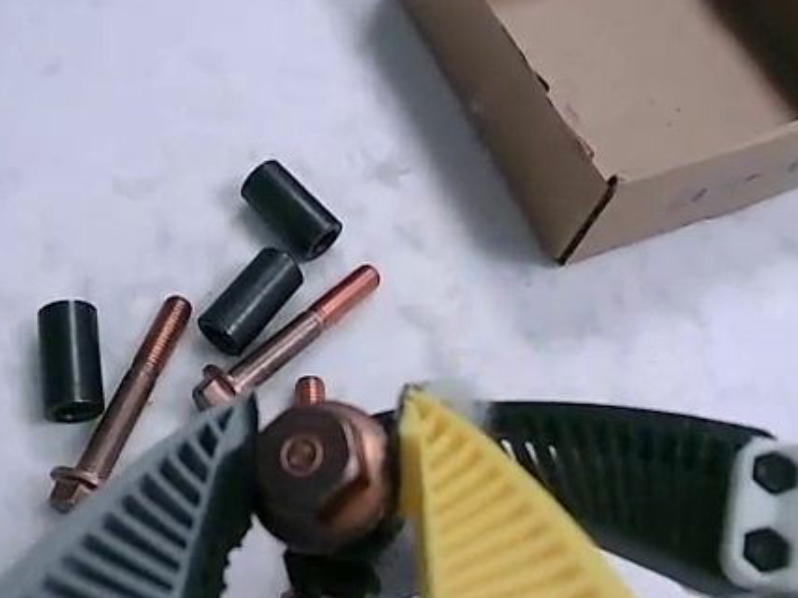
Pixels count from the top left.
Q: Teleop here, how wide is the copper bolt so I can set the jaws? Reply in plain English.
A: The copper bolt is approximately 0.8 in in width.
